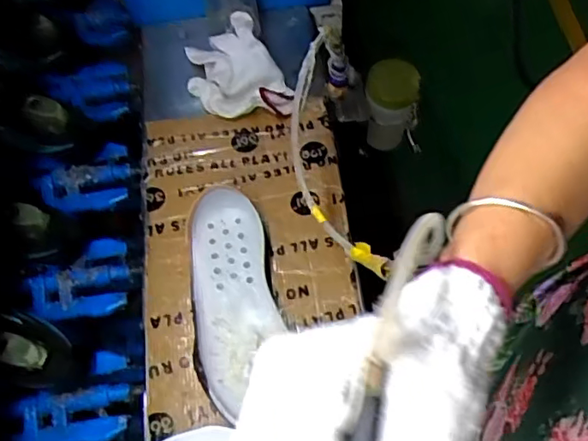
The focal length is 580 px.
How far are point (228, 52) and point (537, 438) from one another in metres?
0.56

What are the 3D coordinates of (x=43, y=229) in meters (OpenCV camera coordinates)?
(-0.262, 0.009, 0.622)

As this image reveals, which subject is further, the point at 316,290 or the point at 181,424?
the point at 316,290

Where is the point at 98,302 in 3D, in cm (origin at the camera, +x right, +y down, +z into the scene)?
(-21.8, 9.2, 65.8)

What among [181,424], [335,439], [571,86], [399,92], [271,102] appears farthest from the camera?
[399,92]

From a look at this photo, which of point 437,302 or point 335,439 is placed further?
point 437,302

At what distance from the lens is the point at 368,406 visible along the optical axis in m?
0.20

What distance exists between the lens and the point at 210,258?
619 millimetres

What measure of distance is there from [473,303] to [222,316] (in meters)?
0.39

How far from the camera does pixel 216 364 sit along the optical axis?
22.54 inches

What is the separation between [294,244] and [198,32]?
32.0 centimetres

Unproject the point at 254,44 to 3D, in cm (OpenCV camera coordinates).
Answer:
(-4.8, -21.5, 71.9)

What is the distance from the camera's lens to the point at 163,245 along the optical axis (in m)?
0.65

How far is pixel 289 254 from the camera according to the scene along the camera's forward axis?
25.54 inches

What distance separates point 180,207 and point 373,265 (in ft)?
0.92

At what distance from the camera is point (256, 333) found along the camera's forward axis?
0.57 m

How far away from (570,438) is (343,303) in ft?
1.11

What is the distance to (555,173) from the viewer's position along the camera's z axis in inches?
11.52

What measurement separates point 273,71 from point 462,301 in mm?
545

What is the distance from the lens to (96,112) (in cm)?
76.5

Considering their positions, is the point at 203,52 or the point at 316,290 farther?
the point at 203,52

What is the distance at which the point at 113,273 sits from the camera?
26.37 inches

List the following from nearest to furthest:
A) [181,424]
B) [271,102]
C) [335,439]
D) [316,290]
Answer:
[335,439], [181,424], [316,290], [271,102]
